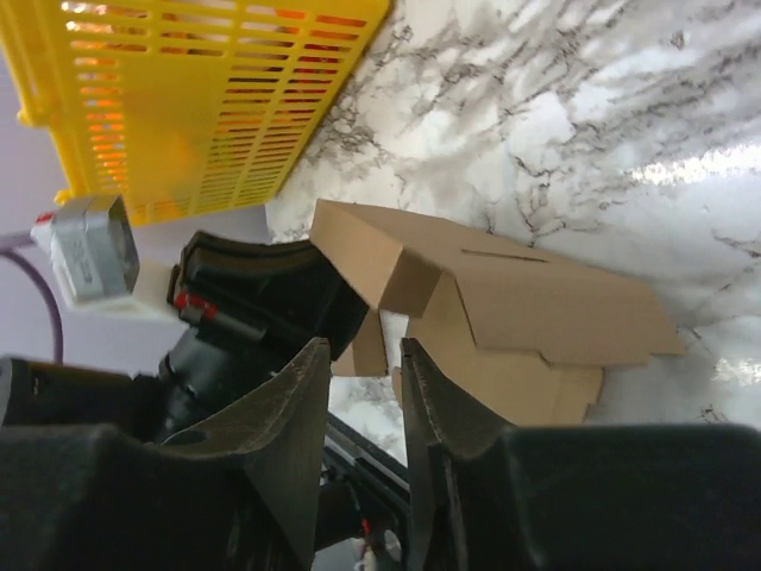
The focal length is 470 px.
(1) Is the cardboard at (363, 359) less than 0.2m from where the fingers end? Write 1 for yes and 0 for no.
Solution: 0
